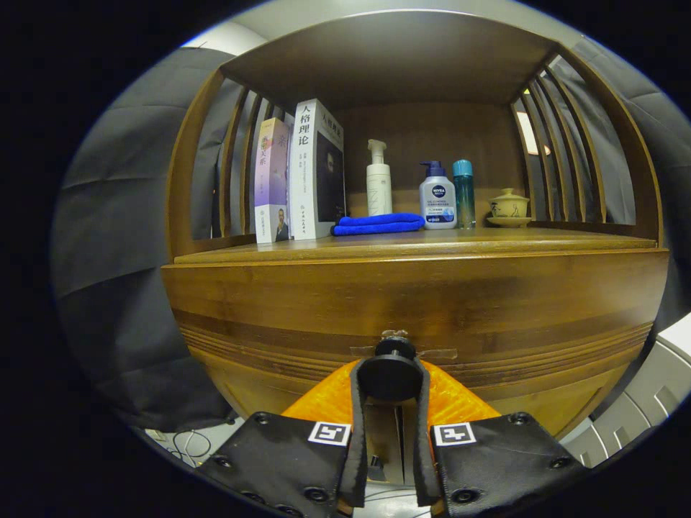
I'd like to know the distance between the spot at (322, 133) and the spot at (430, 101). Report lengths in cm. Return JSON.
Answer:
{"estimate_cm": 31.7}
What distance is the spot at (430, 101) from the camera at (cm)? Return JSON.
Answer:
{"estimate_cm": 42.7}
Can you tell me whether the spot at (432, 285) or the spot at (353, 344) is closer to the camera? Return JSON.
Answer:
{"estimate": "spot at (432, 285)"}
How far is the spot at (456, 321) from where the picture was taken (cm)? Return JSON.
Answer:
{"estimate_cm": 14.8}
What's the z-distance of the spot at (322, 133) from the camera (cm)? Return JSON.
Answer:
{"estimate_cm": 34.9}
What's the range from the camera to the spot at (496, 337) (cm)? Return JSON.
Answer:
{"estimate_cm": 14.1}
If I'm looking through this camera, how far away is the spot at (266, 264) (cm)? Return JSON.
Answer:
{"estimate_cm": 18.6}
